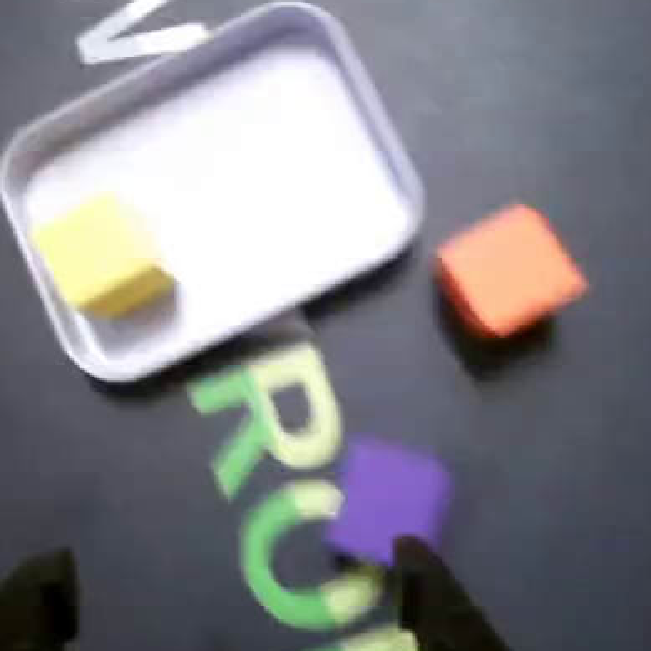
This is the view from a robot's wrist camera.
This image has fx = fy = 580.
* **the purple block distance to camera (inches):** 6.3
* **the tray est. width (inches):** 4.8
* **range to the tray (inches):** 7.0
